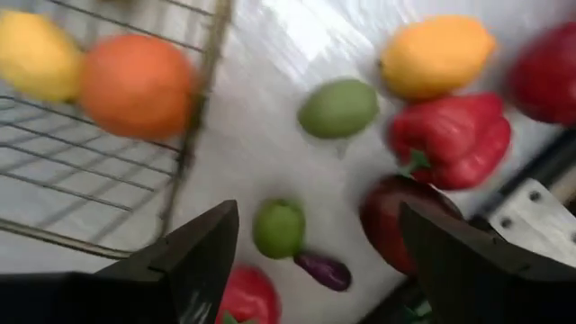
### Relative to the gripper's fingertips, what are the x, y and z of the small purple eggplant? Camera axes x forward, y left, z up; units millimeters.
[140, -14, -70]

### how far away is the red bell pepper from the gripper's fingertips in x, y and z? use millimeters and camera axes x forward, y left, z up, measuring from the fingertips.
[81, -92, 38]

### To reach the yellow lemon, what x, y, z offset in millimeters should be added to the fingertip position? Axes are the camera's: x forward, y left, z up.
[84, -85, 91]

